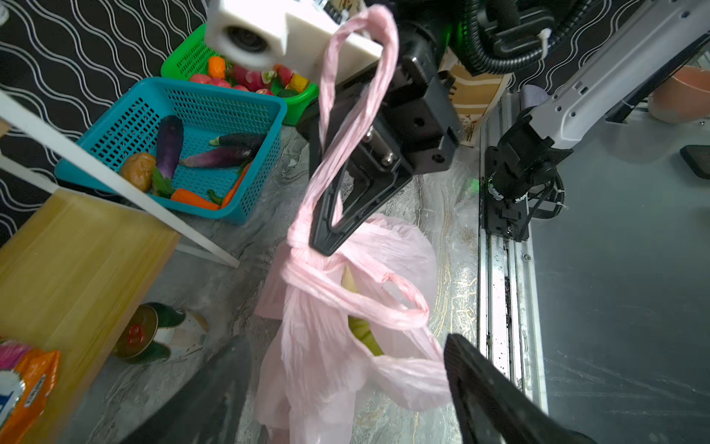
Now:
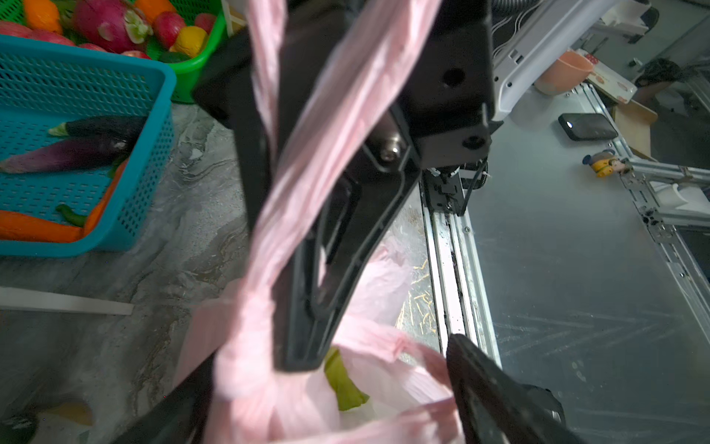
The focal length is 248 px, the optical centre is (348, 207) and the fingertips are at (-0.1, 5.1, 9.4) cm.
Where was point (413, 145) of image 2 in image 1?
[404, 158]
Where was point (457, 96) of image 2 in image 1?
[425, 131]
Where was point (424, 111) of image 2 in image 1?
[411, 139]
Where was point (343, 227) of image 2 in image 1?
[359, 199]
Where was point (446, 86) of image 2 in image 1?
[417, 126]
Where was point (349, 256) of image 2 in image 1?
[355, 211]
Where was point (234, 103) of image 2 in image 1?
[310, 134]
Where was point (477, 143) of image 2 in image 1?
[441, 159]
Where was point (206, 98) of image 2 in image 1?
[300, 129]
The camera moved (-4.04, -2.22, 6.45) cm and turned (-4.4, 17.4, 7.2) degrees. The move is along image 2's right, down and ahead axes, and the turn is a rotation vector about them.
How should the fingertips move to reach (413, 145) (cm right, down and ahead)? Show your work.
Match in image 1: (404, 158)
Lens distortion: small
Corrected for the turn = (404, 158) rotated by (4.4, -17.4, -7.2) degrees = (320, 137)
Shift in x = 320 − 413 = -93 px
Pixels from centre = 320 − 348 = -28 px
Depth = (focal length × move right − pixels from centre × move ahead) / shift = (248 × (-4.04) − (-28) × 6.45) / (-93) = (-1001.92 − (-180.6)) / (-93) = -821.32 / (-93) = 8.8 cm
Right of the camera = (x − centre x) × depth / focal length = (413 − 348) × 8.8 / 248 = 2.3 cm
Down from the camera = (y − centre y) × depth / focal length = (145 − 207) × 8.8 / 248 = -2.2 cm
Offset = (right, down, depth) − fingertips = (2.3, -2.2, 8.8) − (-0.1, 5.1, 9.4) = (2.4, -7.3, -0.6) cm
Would the fingertips close on that exact spot? no
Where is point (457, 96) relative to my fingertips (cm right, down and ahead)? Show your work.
Match in image 1: (425, 131)
Lens distortion: small
Corrected for the turn = (425, 131) rotated by (4.4, -17.4, -7.2) degrees = (337, 109)
Shift in x = 337 − 457 = -120 px
Pixels from centre = 337 − 348 = -11 px
Depth = (focal length × move right − pixels from centre × move ahead) / shift = (248 × (-4.04) − (-11) × 6.45) / (-120) = (-1001.92 − (-70.95)) / (-120) = -930.97 / (-120) = 7.8 cm
Right of the camera ≈ 3.4 cm
Down from the camera ≈ -3.3 cm
Offset = (right, down, depth) − fingertips = (3.4, -3.3, 7.8) − (-0.1, 5.1, 9.4) = (3.5, -8.4, -1.6) cm
Would the fingertips close on that exact spot? no
